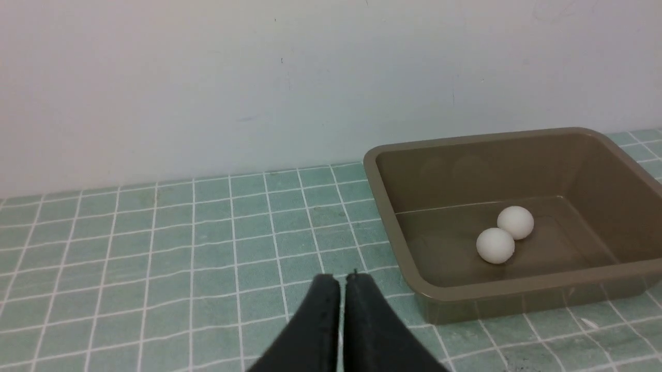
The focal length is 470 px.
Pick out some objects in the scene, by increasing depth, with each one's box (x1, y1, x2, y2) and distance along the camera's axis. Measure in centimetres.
1. white ball: [476, 228, 515, 264]; 51.4 cm
2. white ball: [497, 206, 534, 240]; 54.4 cm
3. brown open box: [364, 128, 662, 323]; 56.2 cm

